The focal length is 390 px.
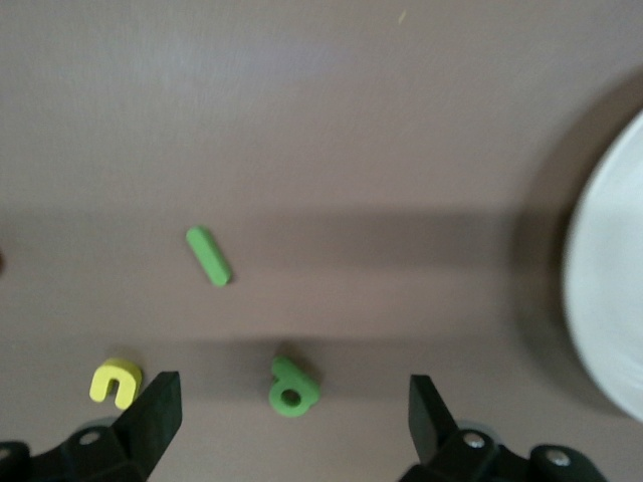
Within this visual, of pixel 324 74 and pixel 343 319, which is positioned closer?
pixel 324 74

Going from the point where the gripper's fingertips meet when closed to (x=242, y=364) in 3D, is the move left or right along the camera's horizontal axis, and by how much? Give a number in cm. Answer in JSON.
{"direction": "left", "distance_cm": 3.4}

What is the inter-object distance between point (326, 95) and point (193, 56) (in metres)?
0.064

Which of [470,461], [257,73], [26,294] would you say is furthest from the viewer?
[26,294]

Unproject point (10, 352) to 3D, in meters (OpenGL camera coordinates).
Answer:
(-0.172, -0.061, -0.212)

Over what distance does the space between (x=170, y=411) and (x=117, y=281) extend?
92 mm

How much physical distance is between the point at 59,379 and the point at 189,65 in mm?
184

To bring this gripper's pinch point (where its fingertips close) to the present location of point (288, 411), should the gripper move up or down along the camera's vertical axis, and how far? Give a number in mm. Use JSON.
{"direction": "down", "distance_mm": 34}

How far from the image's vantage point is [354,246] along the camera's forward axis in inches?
7.85

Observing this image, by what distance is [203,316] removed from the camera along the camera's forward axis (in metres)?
0.208

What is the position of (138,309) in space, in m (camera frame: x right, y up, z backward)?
(-0.099, -0.036, -0.207)

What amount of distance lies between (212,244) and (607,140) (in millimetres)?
200

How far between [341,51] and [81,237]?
0.159m

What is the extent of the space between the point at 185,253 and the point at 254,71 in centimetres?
9.6

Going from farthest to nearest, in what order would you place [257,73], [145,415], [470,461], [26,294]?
[26,294], [257,73], [145,415], [470,461]

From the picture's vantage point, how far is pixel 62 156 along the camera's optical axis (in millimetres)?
189

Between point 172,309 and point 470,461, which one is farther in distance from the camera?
point 172,309

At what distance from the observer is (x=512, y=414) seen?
0.724ft

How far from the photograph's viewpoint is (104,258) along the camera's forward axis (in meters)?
0.200

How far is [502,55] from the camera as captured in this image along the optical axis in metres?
0.179

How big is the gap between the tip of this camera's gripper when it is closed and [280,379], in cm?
4.9

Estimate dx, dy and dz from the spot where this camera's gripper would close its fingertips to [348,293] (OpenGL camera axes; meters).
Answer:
(0.023, 0.033, -0.041)

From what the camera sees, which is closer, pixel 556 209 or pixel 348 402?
pixel 556 209

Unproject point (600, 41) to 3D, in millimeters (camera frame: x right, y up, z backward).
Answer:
(127, 93, -178)

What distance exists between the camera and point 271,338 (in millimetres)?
211

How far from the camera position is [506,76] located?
181 millimetres

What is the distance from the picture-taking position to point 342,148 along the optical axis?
0.189 m
